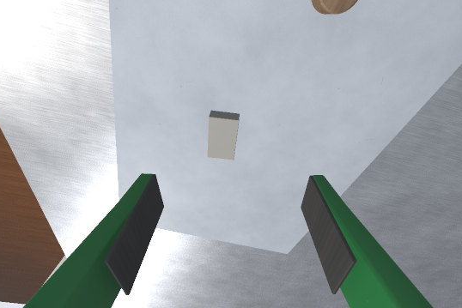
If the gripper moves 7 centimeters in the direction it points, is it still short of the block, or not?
Yes

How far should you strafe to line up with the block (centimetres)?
1.2 centimeters left

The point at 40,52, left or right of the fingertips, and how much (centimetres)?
17.7 centimeters left

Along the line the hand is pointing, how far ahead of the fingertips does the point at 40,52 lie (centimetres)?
About 13.2 centimeters

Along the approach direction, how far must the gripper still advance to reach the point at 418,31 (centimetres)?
About 11.9 centimeters

